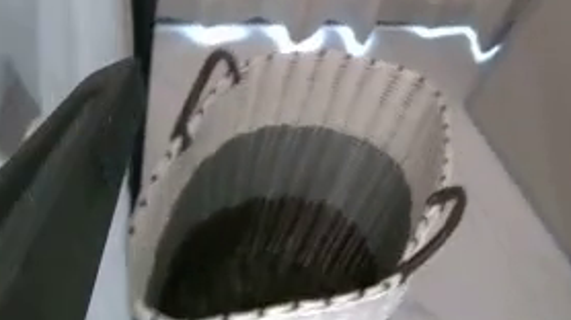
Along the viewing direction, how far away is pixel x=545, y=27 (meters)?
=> approximately 1.427 meters
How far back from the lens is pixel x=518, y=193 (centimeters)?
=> approximately 149.6 centimeters
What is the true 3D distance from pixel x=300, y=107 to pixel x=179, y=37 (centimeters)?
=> approximately 65.9 centimeters
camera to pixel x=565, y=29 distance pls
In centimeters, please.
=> approximately 137.6 centimeters
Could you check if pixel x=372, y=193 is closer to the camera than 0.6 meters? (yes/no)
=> no
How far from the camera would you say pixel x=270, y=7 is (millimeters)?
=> approximately 1616 millimeters
